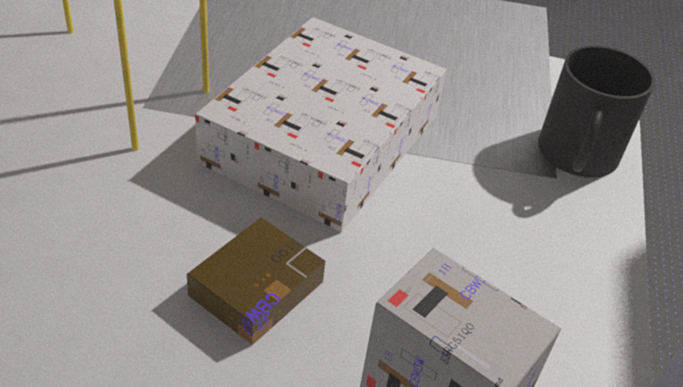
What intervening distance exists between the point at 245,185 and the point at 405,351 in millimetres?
320

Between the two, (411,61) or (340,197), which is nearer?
(340,197)

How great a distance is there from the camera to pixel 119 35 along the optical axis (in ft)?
2.261

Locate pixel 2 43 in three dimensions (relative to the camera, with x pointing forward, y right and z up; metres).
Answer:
(0.891, -0.381, 0.169)

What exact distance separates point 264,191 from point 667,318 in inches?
51.94

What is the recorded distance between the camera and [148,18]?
3.124 feet

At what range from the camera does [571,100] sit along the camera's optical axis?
770 mm

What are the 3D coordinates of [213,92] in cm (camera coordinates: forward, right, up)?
(85.9, -13.9, 11.0)

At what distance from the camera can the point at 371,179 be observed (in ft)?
2.434

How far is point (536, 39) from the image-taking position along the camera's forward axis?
0.996 metres

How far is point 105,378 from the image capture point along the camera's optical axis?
1.959 feet

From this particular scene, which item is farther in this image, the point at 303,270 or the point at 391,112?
the point at 391,112

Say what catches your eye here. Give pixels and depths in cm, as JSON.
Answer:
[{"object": "box", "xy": [255, 279], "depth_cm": 64.1}]

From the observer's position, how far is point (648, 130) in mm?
2256

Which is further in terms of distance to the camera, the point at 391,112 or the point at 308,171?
the point at 391,112

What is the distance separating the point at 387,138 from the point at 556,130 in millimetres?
189

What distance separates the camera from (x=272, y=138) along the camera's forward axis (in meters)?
0.717

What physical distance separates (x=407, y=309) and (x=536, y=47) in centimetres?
59.8
